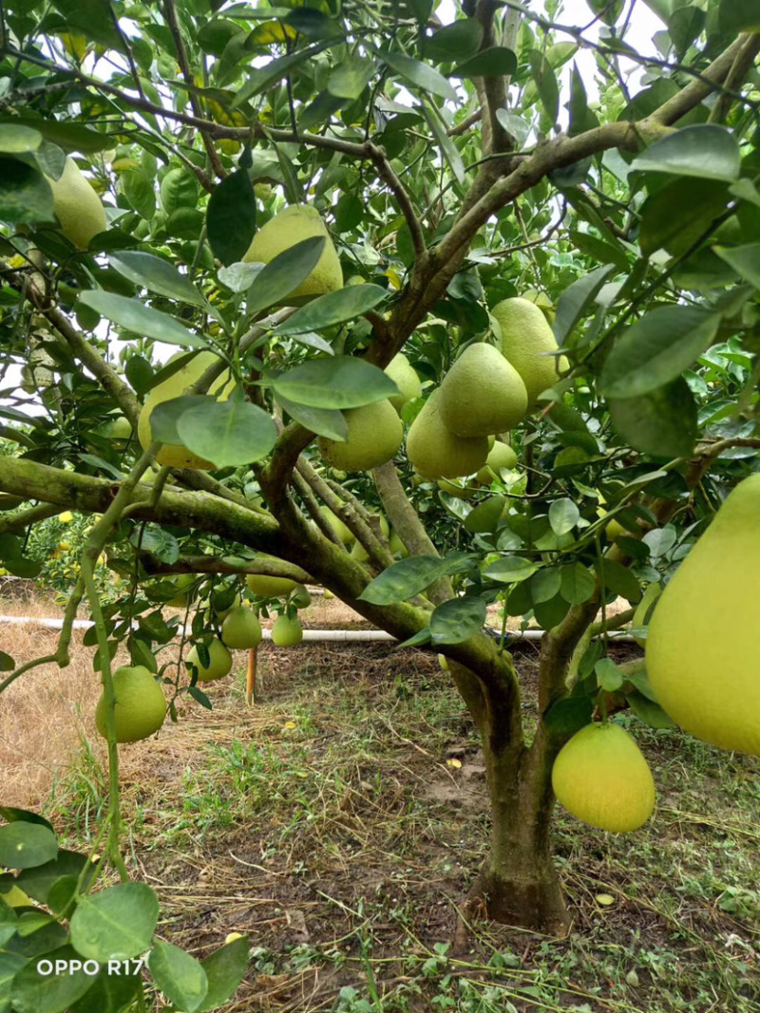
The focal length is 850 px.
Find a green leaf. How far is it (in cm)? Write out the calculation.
Pixel: (333, 383)
Endpoints: (267, 381), (395, 384)
Apparent span = √((395 - 267)² + (384 - 381)²) = 128 px
Physical span ≈ 11.6 cm
Distance = focal length · physical span / apparent span = 850 · 11.6 / 128 = 77.0 cm
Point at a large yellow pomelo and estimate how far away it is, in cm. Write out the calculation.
Pixel: (176, 391)
Endpoints: (161, 464), (201, 351)
Apparent span = √((201 - 161)² + (464 - 351)²) = 120 px
Physical span ≈ 14.8 cm
Distance = focal length · physical span / apparent span = 850 · 14.8 / 120 = 104.8 cm
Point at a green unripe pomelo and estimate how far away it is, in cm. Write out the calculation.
Pixel: (529, 345)
Endpoints: (511, 299), (546, 388)
Apparent span = √((546 - 511)² + (388 - 299)²) = 96 px
Physical span ≈ 16.0 cm
Distance = focal length · physical span / apparent span = 850 · 16.0 / 96 = 141.7 cm
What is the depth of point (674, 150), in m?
0.66
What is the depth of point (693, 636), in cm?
81.7
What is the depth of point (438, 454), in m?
1.40
